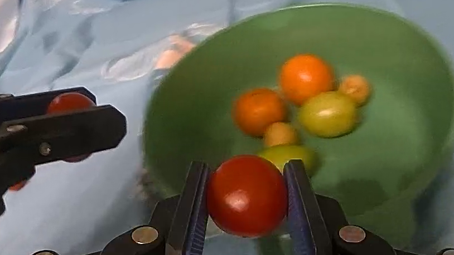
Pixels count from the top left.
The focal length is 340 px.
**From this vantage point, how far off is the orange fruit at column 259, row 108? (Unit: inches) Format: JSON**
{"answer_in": 11}

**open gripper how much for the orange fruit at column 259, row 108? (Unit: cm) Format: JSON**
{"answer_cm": 4}

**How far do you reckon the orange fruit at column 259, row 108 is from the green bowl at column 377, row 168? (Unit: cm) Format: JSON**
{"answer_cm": 10}

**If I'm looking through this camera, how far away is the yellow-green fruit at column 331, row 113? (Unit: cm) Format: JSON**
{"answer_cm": 25}

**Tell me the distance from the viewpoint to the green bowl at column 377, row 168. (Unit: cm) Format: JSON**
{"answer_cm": 23}

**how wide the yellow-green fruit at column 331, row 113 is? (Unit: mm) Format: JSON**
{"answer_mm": 44}

